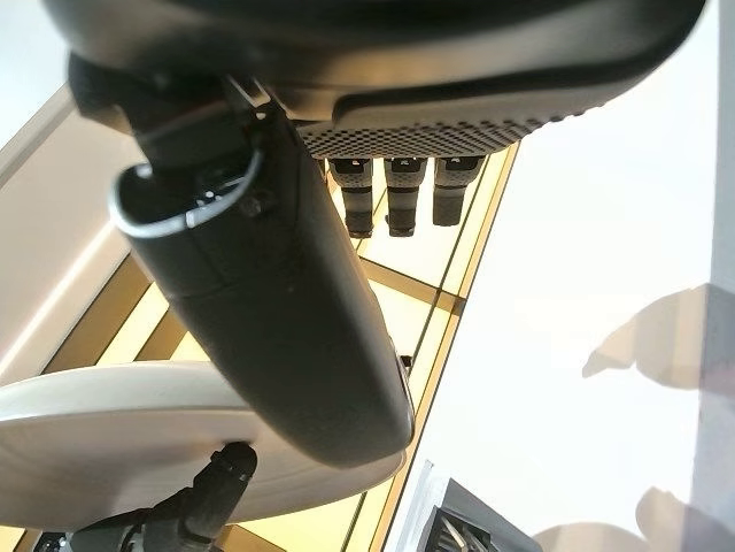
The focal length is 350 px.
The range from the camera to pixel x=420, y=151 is 3.3 inches.
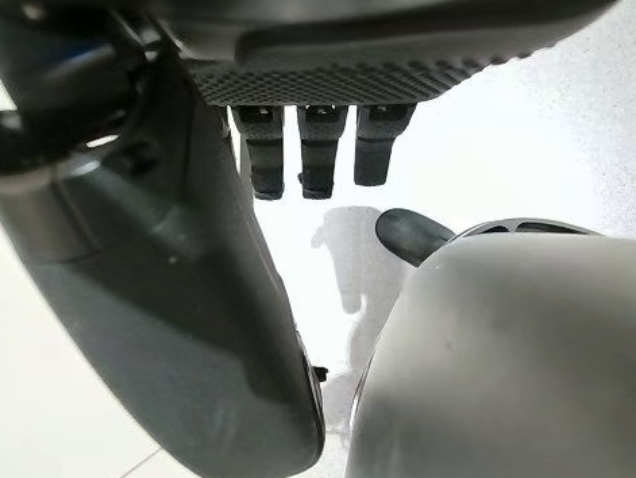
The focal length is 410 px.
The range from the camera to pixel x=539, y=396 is 3.2 inches.
